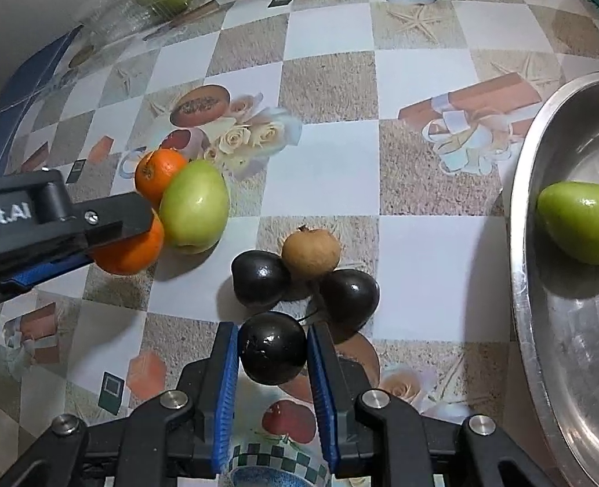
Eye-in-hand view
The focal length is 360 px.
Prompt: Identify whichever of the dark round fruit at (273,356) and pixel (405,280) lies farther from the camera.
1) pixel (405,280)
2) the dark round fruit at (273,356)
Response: 1) pixel (405,280)

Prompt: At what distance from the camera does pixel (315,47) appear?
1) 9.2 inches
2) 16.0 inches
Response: 1) 9.2 inches

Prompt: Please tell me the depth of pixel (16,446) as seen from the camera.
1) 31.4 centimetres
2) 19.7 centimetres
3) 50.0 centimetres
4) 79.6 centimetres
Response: 2) 19.7 centimetres

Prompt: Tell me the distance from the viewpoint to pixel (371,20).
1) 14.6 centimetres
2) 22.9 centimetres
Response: 2) 22.9 centimetres

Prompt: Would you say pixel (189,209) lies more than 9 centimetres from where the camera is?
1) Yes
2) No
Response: 1) Yes

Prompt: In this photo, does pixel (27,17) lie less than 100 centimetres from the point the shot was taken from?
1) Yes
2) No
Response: 1) Yes

